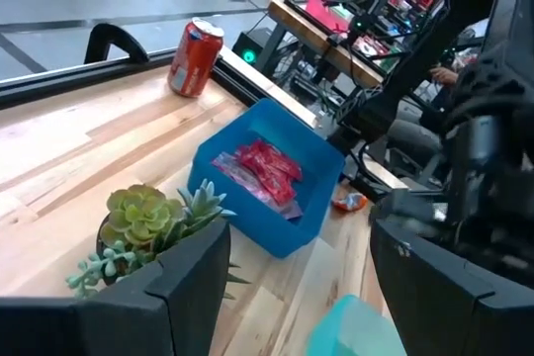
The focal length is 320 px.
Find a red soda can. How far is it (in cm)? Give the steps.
Position in the image: (201, 40)
Opposite edges: (182, 94), (209, 22)
Size in pixels = √((209 − 182)² + (94 − 22)²) = 77 px
Physical size ≈ 12.6 cm
Depth = focal length × physical size / size in pixels = 320 × 12.6 / 77 = 52.4 cm
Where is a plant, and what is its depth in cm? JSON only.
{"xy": [150, 222], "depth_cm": 27.6}
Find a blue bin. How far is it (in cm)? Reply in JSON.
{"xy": [267, 123], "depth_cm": 60.2}
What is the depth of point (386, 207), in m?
0.255
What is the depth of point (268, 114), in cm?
59.5
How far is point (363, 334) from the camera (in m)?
0.388
